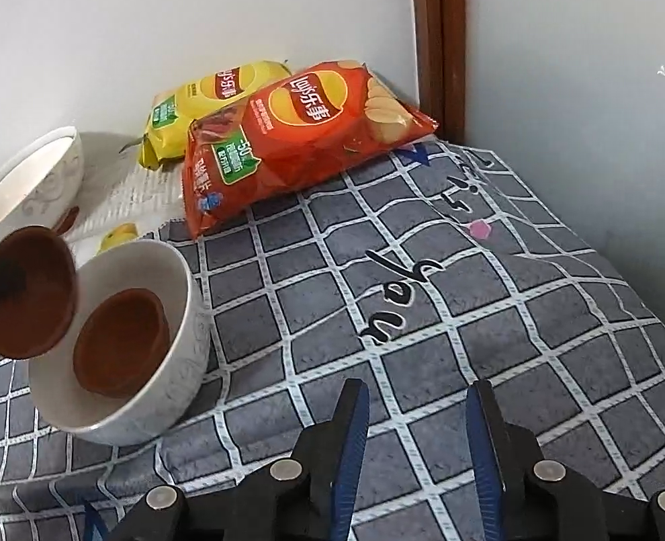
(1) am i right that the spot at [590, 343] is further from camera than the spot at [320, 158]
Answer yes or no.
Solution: No.
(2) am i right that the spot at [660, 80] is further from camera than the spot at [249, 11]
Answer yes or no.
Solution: No.
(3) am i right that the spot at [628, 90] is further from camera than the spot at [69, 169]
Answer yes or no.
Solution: No.
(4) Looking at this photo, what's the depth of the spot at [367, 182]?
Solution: 327 mm.
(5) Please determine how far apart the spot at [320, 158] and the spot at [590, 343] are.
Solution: 222 mm.
